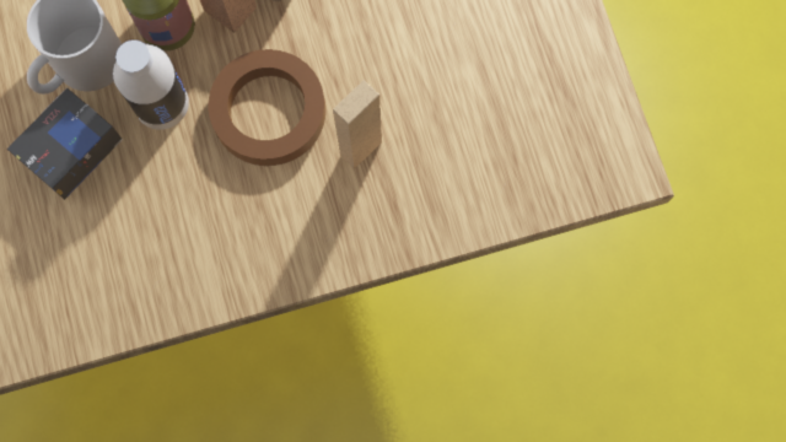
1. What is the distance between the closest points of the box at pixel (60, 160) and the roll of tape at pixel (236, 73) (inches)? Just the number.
4
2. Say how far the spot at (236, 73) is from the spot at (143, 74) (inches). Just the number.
5
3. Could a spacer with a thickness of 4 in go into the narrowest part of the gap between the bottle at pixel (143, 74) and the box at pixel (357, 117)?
yes
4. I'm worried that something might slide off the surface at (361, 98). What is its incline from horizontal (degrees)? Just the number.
1
